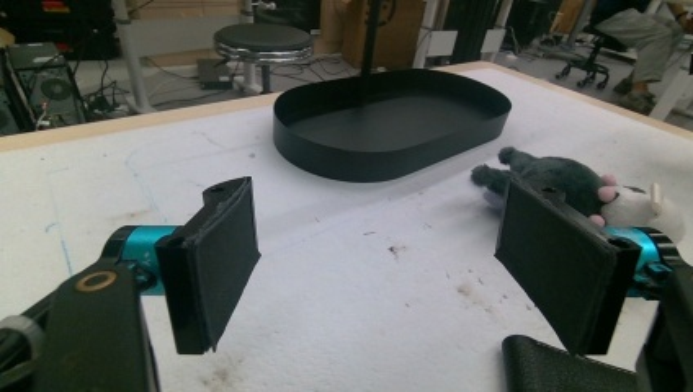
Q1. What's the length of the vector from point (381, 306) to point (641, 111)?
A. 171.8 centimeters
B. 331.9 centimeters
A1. B.

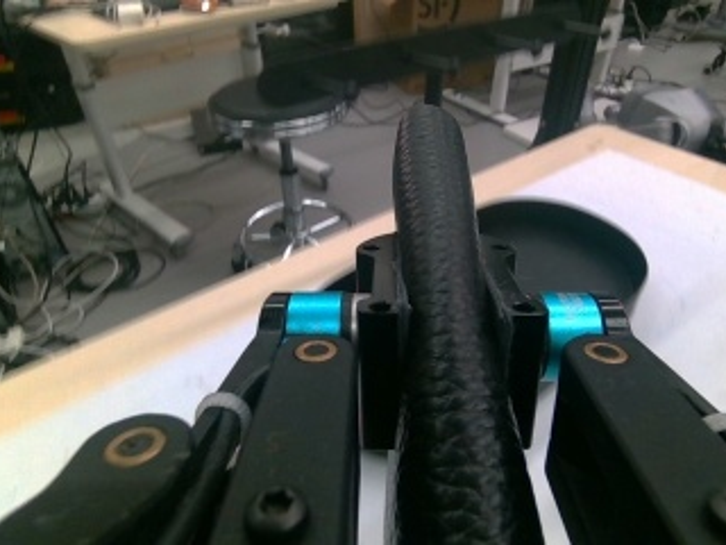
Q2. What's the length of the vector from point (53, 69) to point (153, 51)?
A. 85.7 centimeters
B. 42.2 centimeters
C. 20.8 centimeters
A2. A.

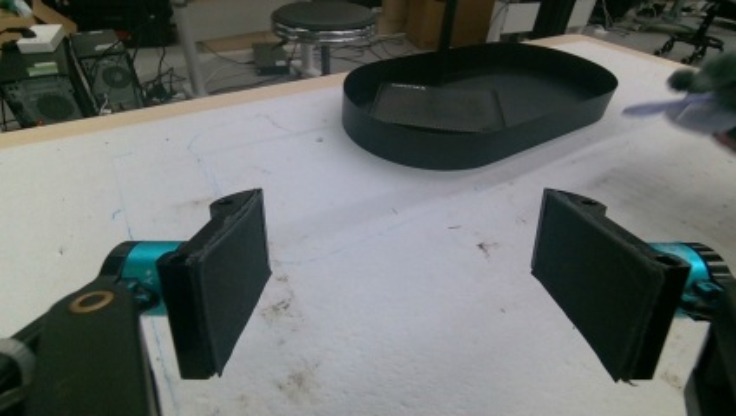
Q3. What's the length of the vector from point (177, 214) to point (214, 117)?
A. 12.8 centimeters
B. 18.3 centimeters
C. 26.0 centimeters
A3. A.

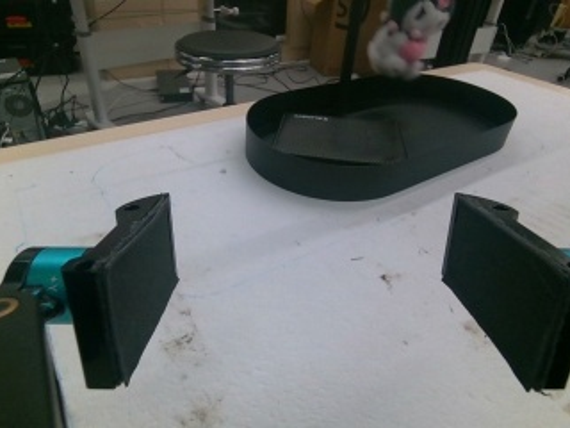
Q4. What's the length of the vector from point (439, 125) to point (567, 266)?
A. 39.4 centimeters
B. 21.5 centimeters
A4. A.

